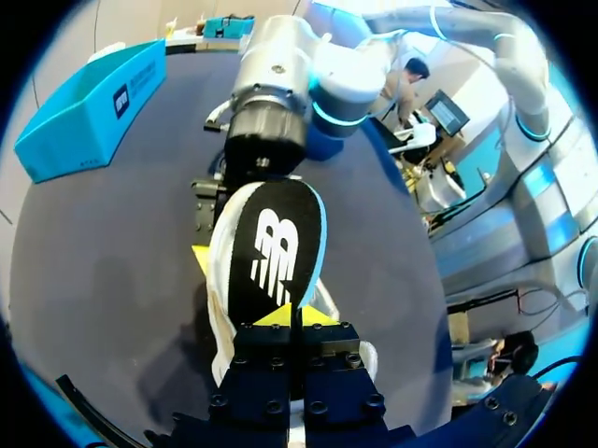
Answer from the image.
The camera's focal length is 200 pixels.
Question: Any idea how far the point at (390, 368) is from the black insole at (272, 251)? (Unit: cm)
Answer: 27.8 centimetres

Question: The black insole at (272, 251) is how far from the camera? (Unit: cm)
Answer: 11.9 centimetres

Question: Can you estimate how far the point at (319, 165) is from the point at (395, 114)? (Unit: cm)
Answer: 162.8 centimetres

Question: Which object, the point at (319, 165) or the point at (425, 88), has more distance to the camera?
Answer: The point at (425, 88)

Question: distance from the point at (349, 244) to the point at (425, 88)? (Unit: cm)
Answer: 253.4 centimetres

